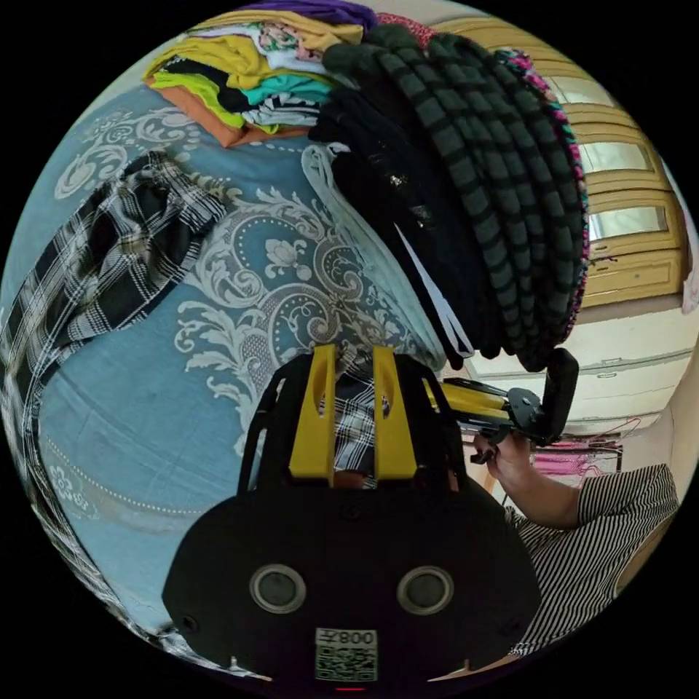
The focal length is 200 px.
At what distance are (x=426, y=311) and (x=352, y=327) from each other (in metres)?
0.15

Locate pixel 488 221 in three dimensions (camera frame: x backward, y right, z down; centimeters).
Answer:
(-17.4, 15.7, -15.3)

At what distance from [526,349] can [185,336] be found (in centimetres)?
53.1

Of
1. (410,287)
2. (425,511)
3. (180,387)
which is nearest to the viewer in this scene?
(425,511)

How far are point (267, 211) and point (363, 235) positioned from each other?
0.16m

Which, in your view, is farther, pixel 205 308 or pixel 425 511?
pixel 205 308

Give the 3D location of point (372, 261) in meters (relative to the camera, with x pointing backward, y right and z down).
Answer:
(-0.340, 0.037, -0.165)

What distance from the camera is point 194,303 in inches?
7.45

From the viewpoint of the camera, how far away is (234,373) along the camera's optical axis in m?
0.22

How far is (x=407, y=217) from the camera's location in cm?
24.3

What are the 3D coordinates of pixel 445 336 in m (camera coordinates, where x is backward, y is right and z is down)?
(-0.383, 0.187, -0.038)

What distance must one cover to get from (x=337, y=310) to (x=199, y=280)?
0.20 meters

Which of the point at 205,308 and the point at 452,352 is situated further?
the point at 452,352

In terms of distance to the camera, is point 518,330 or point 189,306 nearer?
point 189,306

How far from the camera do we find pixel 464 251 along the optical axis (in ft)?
0.77

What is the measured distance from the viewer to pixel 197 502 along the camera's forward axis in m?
0.16

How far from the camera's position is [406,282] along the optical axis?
0.33m

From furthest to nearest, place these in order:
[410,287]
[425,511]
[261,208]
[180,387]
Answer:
1. [410,287]
2. [261,208]
3. [180,387]
4. [425,511]

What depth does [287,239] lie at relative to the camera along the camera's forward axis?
271mm

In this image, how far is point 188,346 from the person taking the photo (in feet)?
0.60

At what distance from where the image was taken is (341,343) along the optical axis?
1.040 feet

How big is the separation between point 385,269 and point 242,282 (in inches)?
8.97
